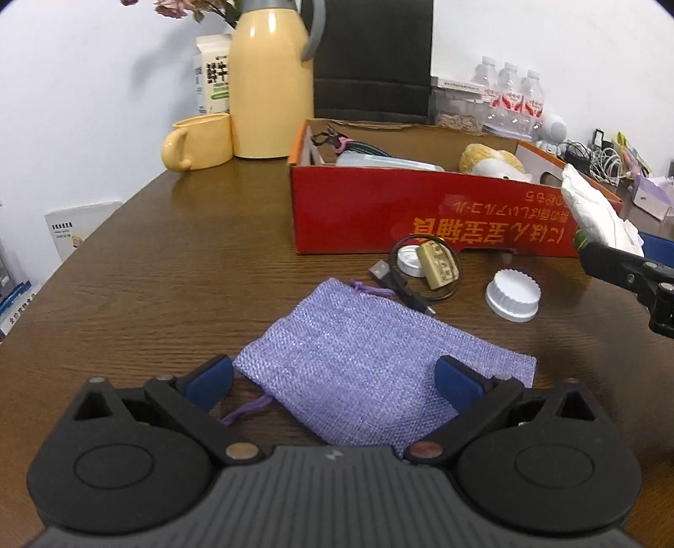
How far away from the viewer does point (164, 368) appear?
0.153 metres

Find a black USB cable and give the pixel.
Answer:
(400, 282)

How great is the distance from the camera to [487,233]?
0.759ft

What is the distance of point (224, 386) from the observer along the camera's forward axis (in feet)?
0.417

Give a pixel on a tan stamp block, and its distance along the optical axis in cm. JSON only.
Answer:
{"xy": [438, 265], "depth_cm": 20.3}

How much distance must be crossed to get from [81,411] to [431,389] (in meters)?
0.144

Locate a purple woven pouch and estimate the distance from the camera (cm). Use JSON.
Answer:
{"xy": [358, 371], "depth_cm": 15.1}

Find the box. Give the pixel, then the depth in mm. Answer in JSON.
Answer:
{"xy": [379, 210], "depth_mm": 216}

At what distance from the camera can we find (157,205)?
332 mm

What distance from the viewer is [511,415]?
0.260 ft

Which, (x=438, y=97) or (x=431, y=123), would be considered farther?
(x=431, y=123)

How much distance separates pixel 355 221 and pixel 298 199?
0.142 feet

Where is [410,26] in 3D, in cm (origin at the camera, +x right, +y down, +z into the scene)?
(14.0, -47.4, 42.8)

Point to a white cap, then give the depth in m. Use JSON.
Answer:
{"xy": [513, 295], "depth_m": 0.182}

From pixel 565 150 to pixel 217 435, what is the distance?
0.914 metres

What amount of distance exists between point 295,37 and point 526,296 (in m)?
0.450

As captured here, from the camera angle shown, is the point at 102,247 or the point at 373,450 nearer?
the point at 373,450

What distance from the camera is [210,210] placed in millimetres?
312

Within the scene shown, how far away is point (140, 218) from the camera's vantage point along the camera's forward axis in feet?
1.002

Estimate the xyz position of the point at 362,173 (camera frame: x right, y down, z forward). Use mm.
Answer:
(18, -71, 197)

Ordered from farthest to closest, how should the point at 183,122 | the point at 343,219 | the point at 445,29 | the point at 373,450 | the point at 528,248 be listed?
1. the point at 445,29
2. the point at 183,122
3. the point at 528,248
4. the point at 343,219
5. the point at 373,450

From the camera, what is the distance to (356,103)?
0.533 metres
